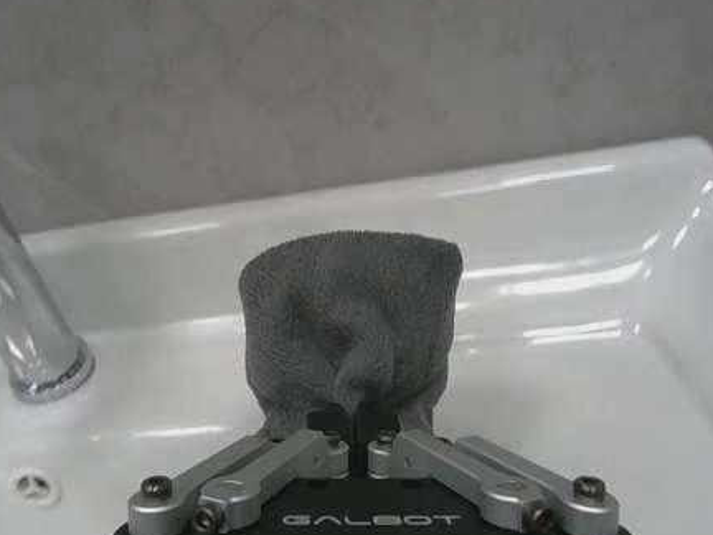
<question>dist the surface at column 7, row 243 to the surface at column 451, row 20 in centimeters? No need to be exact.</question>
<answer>The distance is about 26 centimeters.</answer>
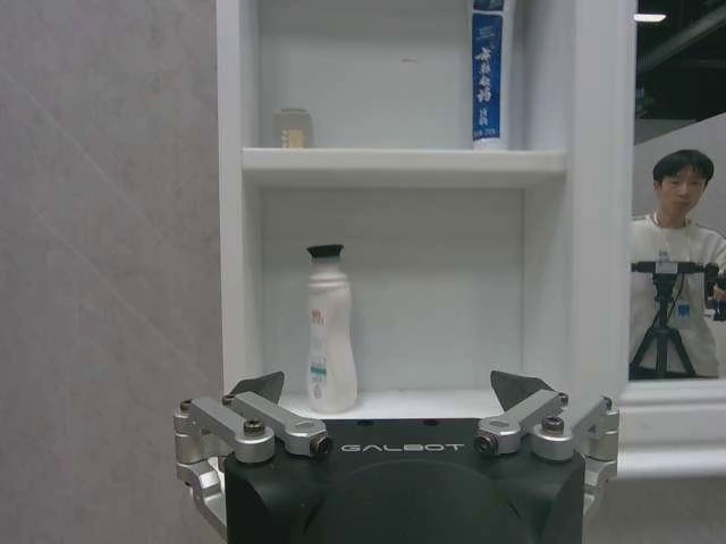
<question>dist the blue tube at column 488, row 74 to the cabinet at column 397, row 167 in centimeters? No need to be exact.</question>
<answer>The distance is about 15 centimeters.</answer>
